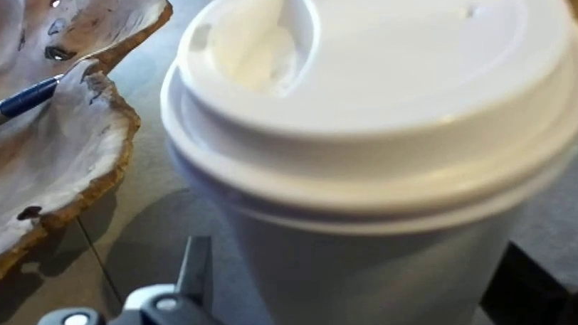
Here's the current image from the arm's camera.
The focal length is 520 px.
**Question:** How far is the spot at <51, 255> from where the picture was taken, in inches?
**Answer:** 9.1 in

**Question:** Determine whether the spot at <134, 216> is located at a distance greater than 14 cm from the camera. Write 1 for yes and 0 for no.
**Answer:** 1

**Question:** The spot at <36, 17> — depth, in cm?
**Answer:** 34.1 cm

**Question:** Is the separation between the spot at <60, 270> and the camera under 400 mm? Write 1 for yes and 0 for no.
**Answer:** 1

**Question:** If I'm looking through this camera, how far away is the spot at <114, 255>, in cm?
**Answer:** 22.7 cm

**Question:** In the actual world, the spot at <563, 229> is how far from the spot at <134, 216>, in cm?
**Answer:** 18.4 cm

